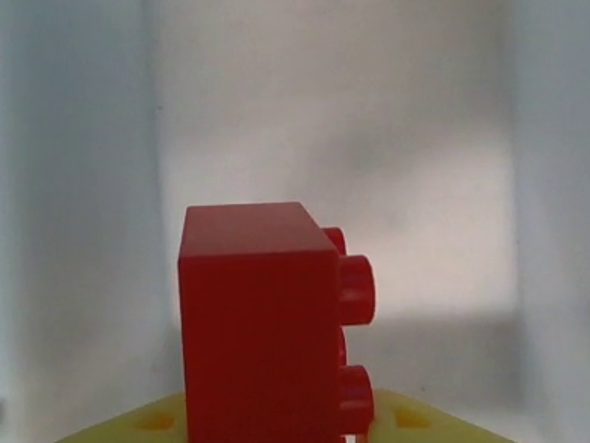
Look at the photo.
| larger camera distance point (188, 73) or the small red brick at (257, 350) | point (188, 73) |
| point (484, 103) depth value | 16 cm |
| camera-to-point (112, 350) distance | 13 cm |
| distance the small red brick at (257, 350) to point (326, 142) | 11 cm |
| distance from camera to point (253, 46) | 17 cm |
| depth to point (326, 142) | 17 cm |
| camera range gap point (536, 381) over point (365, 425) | 9 cm |
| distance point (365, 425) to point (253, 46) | 12 cm |
